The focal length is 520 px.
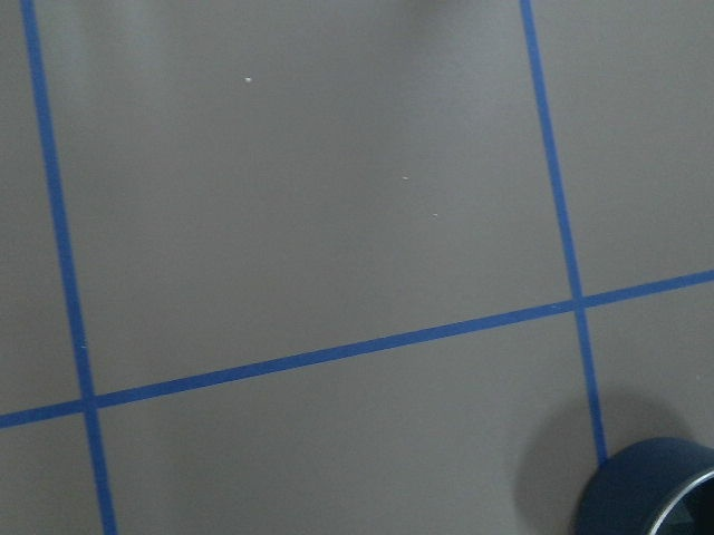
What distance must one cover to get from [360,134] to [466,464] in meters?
0.286

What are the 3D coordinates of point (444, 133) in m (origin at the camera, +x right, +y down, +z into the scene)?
(0.073, -0.114, 0.432)

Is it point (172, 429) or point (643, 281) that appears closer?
point (172, 429)

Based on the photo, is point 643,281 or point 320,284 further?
point 643,281

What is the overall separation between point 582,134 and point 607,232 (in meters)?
0.088

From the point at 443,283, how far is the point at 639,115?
0.234 metres

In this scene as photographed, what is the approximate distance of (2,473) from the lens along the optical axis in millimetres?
380

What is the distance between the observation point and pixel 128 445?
0.392 metres

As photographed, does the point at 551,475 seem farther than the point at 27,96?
Yes

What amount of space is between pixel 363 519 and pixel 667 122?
0.433 meters

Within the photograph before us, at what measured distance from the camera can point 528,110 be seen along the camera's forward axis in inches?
17.42

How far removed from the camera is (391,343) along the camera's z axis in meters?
0.423

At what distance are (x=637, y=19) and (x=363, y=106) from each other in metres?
0.263

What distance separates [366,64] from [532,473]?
14.51 inches

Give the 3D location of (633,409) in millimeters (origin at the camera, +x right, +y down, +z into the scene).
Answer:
(241, 122, 452)

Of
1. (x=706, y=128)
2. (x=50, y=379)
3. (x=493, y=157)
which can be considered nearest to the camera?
(x=50, y=379)

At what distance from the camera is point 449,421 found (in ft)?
1.404

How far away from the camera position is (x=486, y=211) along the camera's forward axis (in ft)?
1.431

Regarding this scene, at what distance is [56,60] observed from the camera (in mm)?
390

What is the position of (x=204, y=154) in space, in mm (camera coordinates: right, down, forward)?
(-119, -90, 404)

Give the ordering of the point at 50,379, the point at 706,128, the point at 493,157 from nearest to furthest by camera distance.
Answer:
1. the point at 50,379
2. the point at 493,157
3. the point at 706,128

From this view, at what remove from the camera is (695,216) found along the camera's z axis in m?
0.464

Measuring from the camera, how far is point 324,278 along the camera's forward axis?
0.416 m
